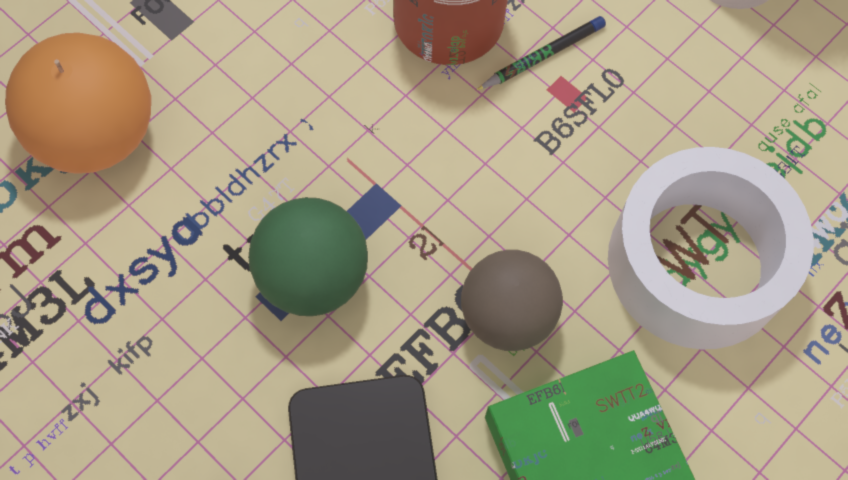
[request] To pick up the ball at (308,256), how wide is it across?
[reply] 0.065 m wide.
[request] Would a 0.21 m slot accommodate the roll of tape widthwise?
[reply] Yes.
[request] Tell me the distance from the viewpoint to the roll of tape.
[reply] About 0.670 m from the camera.
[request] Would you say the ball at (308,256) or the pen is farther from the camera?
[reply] That's the pen.
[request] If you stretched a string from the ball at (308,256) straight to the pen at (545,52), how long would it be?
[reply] Close to 0.219 m.
